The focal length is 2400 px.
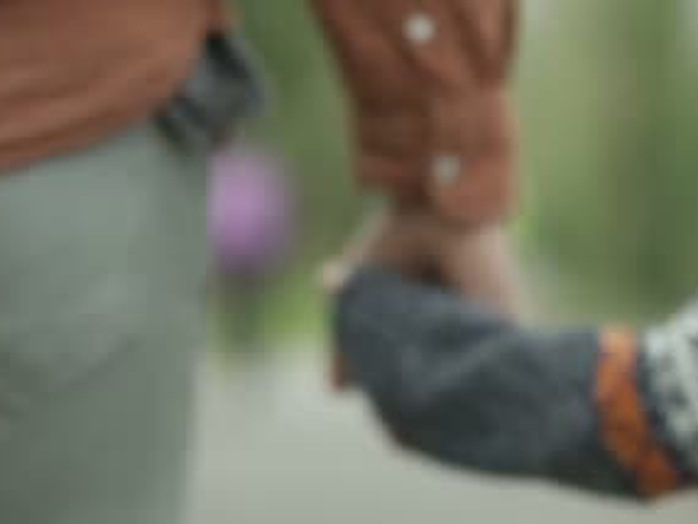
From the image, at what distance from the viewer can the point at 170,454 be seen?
147 cm

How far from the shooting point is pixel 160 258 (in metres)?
1.44

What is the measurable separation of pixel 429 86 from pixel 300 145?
5.05 metres

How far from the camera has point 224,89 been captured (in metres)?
1.49

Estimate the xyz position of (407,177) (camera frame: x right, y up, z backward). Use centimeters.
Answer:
(4, 6, -158)

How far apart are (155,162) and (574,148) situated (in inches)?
198

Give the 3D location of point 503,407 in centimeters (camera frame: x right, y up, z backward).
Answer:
(10, -9, -155)

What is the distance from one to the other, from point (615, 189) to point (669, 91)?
1.06 feet

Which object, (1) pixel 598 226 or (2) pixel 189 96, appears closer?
(2) pixel 189 96

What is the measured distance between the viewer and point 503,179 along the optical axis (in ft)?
5.21

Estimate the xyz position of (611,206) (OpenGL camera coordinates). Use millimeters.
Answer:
(700, 148, -6381)

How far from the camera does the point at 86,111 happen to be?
138 cm

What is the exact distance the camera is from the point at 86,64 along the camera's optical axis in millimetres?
1374

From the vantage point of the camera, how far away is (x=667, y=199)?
6.26 meters

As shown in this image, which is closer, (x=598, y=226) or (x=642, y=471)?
(x=642, y=471)

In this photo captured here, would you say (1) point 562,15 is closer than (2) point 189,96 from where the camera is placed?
No

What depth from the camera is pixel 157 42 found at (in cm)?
141

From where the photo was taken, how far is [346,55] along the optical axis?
1550mm

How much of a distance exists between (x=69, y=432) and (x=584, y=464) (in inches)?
13.5

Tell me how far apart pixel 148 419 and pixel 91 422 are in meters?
0.05

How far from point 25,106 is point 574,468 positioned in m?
0.44
